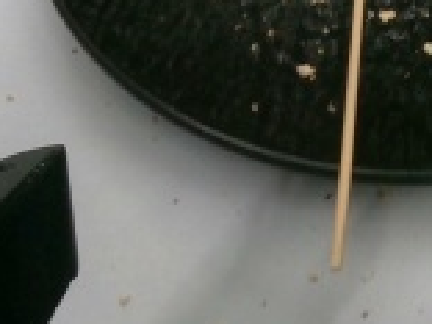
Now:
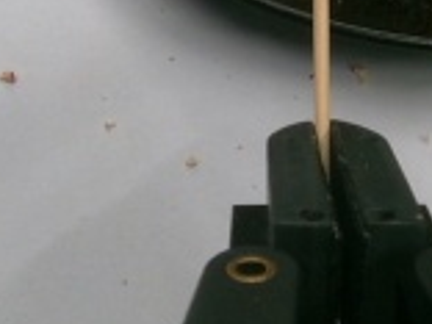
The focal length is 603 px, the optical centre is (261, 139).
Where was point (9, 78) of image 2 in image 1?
hidden
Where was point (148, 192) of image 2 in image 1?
out of view
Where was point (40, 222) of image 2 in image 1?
out of view
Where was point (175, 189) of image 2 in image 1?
out of view
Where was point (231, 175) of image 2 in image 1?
out of view
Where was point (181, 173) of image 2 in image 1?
out of view
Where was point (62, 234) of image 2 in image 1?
out of view
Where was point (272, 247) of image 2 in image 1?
on the gripper
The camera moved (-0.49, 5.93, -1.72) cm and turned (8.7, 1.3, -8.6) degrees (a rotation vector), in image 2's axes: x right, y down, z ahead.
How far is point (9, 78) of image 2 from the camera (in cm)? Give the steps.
Same point in image 1: hidden, so can't triangulate
Depth by eye: about 16.3 cm
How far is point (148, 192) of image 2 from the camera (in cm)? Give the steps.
Same point in image 1: out of view, so can't triangulate
Depth by eye: about 14.7 cm
